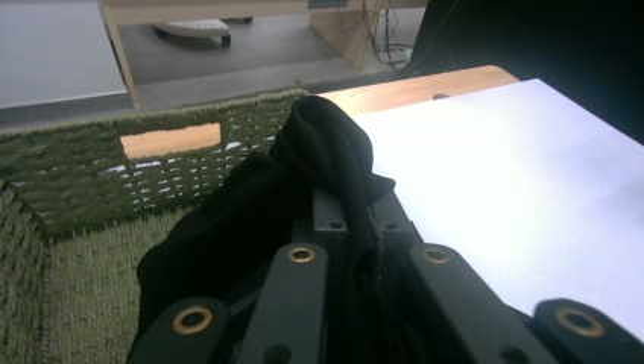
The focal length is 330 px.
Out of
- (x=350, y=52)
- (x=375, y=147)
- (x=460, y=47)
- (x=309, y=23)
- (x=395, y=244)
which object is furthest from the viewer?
(x=309, y=23)

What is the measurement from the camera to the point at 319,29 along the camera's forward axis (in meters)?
2.118

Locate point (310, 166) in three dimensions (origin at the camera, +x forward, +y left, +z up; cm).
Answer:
(10.8, 0.4, 0.5)

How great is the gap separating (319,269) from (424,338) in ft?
0.078

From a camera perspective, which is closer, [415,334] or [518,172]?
[415,334]

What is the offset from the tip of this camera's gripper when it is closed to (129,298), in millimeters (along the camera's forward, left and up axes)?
(163, 172, -90)

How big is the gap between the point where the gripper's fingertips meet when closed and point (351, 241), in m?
0.031

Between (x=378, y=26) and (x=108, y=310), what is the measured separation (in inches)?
73.72

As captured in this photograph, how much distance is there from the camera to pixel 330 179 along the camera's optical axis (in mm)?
100

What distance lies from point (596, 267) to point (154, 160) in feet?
1.622

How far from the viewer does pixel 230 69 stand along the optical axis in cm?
173.3

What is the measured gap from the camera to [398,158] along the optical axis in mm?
460

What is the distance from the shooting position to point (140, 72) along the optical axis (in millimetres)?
1601

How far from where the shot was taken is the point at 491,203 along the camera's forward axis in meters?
0.427

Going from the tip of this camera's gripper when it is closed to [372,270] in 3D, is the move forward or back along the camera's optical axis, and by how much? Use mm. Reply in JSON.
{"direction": "back", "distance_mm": 32}

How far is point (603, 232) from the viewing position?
0.423 m

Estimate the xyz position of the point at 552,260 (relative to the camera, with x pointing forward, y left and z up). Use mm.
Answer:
(380, -267, -90)

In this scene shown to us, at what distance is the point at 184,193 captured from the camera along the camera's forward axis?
338 mm

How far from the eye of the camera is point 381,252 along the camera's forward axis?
0.082m

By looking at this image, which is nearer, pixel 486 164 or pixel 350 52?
pixel 486 164

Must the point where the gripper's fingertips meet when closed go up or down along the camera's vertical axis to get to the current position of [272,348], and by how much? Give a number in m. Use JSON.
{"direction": "down", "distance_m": 0.017}

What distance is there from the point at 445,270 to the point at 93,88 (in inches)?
62.26

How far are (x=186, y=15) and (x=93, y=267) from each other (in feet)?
4.242

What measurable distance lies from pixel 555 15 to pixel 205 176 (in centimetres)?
147.4

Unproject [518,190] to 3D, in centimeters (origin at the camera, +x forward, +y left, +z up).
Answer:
(45.4, -27.2, -1.1)

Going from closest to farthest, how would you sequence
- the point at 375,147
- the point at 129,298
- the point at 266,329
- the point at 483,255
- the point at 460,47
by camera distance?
the point at 266,329 → the point at 129,298 → the point at 483,255 → the point at 375,147 → the point at 460,47

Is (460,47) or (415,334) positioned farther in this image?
(460,47)
